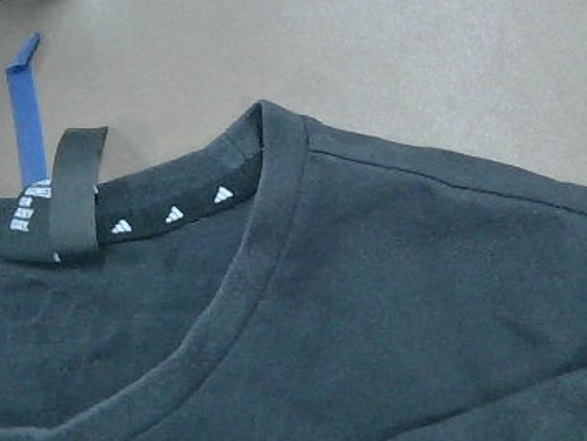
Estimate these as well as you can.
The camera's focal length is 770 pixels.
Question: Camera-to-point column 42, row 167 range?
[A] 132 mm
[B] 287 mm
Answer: B

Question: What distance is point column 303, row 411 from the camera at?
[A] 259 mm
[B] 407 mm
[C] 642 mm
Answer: A

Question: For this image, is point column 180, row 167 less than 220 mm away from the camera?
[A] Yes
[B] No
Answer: B

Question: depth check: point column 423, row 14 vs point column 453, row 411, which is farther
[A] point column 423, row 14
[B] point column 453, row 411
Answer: A

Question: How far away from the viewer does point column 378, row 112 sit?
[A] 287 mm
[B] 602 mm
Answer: A

